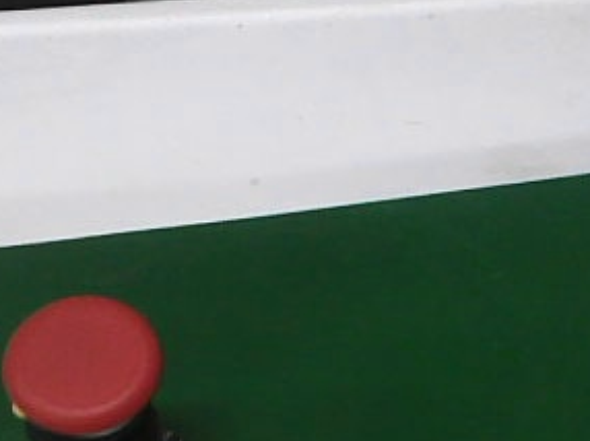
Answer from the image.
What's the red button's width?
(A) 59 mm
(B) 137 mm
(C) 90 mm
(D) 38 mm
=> D
